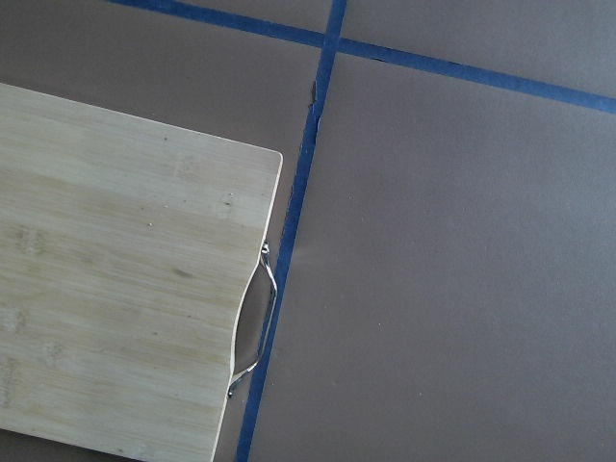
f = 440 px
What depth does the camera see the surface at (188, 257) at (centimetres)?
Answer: 31.5 cm or so.
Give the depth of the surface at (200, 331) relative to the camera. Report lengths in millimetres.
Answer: About 319 mm from the camera.
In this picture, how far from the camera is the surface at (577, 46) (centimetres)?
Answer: It's 32.2 cm away.
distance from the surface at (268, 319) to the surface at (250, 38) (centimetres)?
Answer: Best guess: 20.4 cm.
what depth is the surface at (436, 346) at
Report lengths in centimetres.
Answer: It's about 33.5 cm away.
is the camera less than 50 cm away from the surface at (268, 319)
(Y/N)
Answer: Y
